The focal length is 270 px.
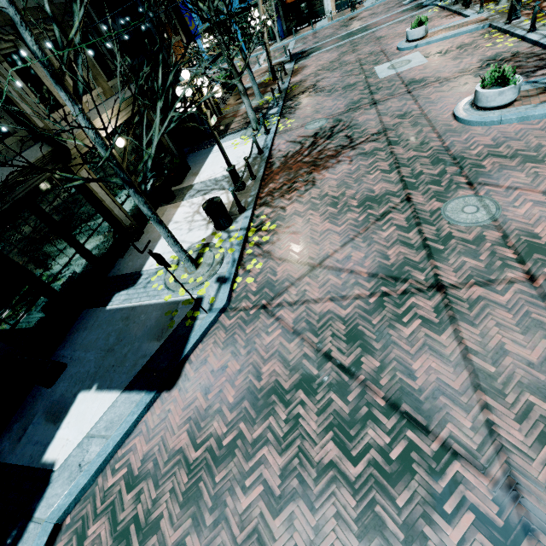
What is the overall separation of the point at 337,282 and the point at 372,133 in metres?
6.70

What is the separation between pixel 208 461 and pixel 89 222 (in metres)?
7.97

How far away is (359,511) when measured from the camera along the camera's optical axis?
332 centimetres

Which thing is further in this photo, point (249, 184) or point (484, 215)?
point (249, 184)

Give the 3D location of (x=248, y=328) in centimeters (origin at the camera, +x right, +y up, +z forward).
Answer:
(-51, -117, 573)

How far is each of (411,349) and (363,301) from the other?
1199 millimetres

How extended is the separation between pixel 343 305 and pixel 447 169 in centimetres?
477

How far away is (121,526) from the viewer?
4.09 metres

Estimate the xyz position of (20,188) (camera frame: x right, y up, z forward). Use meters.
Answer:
(-6.32, 2.13, 6.85)

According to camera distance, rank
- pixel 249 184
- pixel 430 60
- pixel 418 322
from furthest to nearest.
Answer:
1. pixel 430 60
2. pixel 249 184
3. pixel 418 322

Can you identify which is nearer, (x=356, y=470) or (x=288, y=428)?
(x=356, y=470)

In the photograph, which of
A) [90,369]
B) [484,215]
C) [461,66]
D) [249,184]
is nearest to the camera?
[484,215]

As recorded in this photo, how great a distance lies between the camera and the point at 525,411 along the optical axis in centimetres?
341

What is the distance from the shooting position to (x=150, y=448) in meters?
4.74

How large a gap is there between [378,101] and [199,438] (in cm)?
1311

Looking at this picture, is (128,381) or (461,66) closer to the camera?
(128,381)

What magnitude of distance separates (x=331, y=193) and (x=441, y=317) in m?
4.76

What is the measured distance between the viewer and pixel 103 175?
29.8ft

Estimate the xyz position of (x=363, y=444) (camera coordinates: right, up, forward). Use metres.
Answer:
(1.25, -2.35, 3.75)

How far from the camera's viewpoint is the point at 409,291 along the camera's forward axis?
16.5 feet

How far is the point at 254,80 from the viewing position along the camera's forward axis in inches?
648

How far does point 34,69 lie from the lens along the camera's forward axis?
747 centimetres

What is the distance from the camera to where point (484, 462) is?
10.6ft
